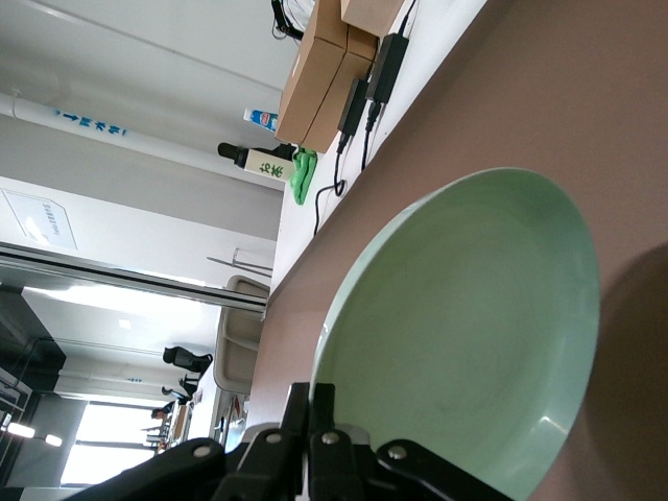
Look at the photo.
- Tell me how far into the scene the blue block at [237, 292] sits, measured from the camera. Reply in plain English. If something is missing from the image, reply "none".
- none
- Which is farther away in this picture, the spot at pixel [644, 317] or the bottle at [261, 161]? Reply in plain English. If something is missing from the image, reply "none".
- The farther one is the bottle at [261, 161].
